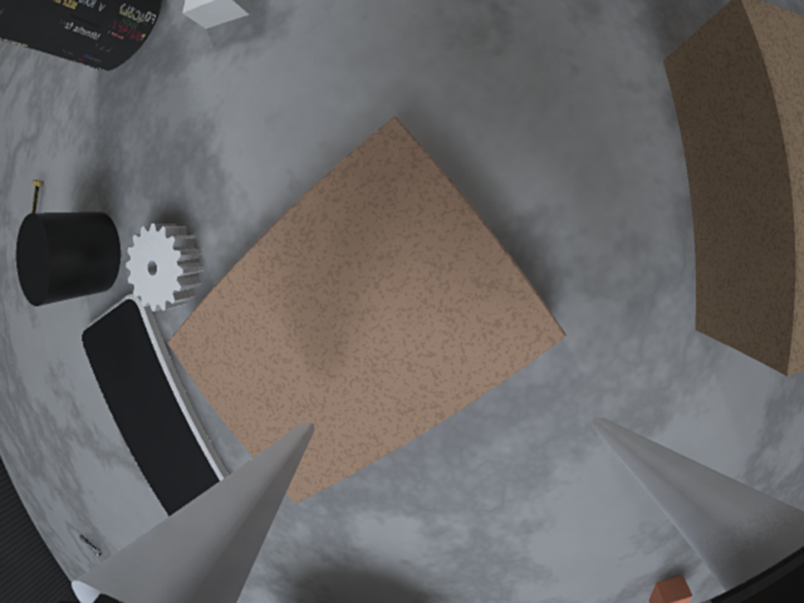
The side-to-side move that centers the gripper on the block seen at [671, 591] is 0.143 m to the right.
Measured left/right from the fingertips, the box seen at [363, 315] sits 0.032 m to the left.
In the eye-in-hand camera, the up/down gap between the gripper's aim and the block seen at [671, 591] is 0.134 m down.
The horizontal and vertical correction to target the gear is 0.123 m to the left and 0.054 m up.
